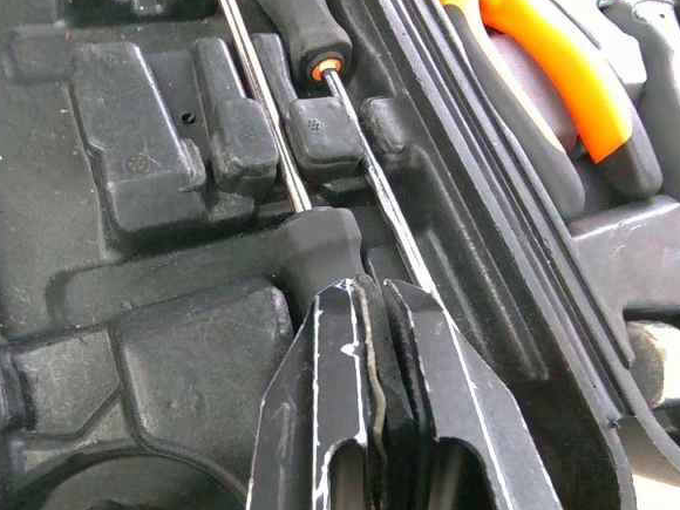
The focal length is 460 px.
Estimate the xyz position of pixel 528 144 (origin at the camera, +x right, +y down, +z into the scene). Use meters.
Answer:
(0.050, -0.029, 0.125)

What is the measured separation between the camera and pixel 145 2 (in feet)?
0.42

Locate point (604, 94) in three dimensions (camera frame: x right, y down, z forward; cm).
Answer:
(8.0, -4.9, 14.2)

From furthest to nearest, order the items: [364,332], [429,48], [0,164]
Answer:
[429,48]
[0,164]
[364,332]

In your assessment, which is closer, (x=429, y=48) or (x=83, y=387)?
(x=83, y=387)

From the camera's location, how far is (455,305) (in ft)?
0.38

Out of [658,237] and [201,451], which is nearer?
[201,451]

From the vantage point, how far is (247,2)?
138 mm

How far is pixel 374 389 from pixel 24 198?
9.4 centimetres

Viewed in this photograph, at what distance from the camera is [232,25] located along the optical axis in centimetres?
12.6

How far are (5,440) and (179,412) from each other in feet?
0.10

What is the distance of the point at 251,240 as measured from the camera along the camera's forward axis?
0.12 meters

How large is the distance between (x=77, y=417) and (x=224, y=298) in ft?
0.12

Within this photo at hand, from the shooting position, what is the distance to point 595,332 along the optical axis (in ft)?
0.35

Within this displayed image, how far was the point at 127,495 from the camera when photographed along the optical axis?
0.09 metres

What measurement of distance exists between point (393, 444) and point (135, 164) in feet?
0.26

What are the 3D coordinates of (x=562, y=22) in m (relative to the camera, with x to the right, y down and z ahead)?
(0.071, -0.074, 0.148)

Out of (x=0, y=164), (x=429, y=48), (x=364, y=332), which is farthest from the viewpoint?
(x=429, y=48)

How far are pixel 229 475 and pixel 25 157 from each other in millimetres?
88

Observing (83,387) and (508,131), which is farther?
(508,131)

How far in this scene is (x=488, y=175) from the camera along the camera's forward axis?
11.6cm

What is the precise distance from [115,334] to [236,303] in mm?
25

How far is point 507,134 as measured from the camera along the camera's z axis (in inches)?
4.75
